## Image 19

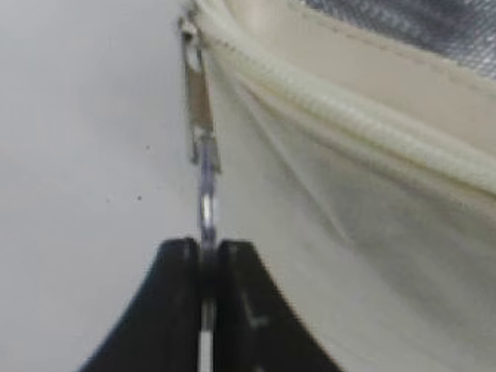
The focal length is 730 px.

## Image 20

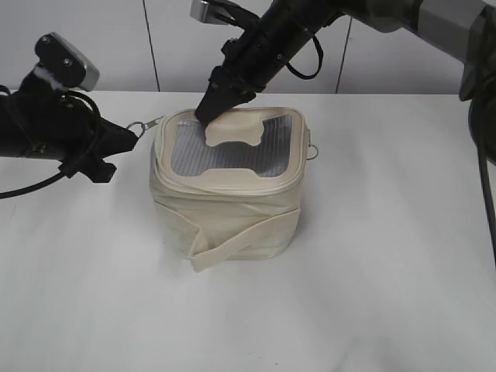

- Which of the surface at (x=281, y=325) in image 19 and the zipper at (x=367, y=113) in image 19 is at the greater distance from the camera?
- The zipper at (x=367, y=113) in image 19
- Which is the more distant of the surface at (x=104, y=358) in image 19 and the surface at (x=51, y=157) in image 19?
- The surface at (x=51, y=157) in image 19
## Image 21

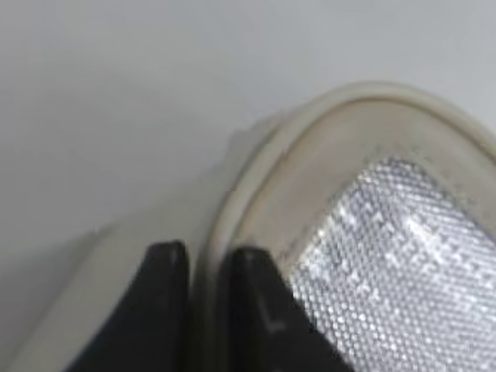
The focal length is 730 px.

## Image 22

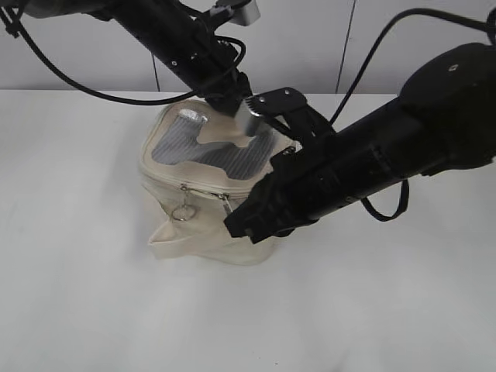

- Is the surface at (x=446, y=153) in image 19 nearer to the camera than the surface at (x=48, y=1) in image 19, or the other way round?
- The surface at (x=446, y=153) in image 19
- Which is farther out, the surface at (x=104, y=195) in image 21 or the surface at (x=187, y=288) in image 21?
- The surface at (x=104, y=195) in image 21
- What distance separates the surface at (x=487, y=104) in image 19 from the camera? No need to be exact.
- 12cm
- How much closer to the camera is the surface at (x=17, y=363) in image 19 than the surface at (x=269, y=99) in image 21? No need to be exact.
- 5cm
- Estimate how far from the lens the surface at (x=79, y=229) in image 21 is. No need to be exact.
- 27cm
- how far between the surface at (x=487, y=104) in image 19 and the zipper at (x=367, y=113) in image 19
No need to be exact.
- 2cm
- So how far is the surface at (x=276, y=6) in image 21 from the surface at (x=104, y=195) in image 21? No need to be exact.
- 11cm
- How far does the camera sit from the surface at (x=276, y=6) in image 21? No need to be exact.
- 31cm
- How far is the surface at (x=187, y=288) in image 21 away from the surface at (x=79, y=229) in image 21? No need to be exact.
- 17cm
